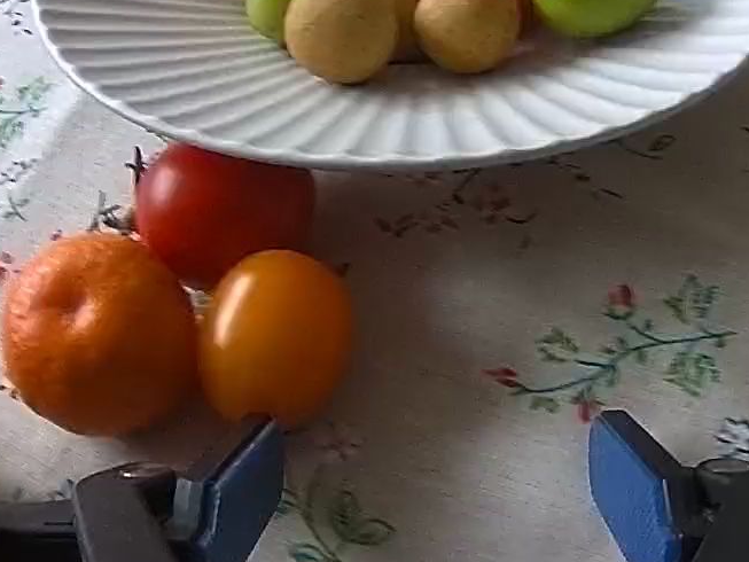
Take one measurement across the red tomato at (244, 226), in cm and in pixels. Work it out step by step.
Physical size: about 3.8 cm
Endpoints: (134, 204), (307, 240)
Size in the image = sqrt((307 - 134)^2 + (240 - 204)^2) = 177 px
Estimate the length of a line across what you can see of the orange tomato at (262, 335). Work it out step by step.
Physical size: about 2.9 cm
Endpoints: (201, 328), (350, 346)
Size in the image = sqrt((350 - 201)^2 + (346 - 328)^2) = 150 px
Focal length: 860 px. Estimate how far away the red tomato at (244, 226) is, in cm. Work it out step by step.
Depth = focal length * physical size / size in the image = 860 * 3.8 / 177 = 18.5 cm
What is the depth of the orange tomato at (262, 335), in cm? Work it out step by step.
Depth = focal length * physical size / size in the image = 860 * 2.9 / 150 = 16.6 cm
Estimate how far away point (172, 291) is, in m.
0.160
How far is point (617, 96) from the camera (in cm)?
17.4
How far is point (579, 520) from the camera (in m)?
0.153
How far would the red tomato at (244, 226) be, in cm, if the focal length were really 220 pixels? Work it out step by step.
Depth = focal length * physical size / size in the image = 220 * 3.8 / 177 = 4.7 cm
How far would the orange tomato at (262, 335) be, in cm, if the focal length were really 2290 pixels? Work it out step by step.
Depth = focal length * physical size / size in the image = 2290 * 2.9 / 150 = 44.3 cm
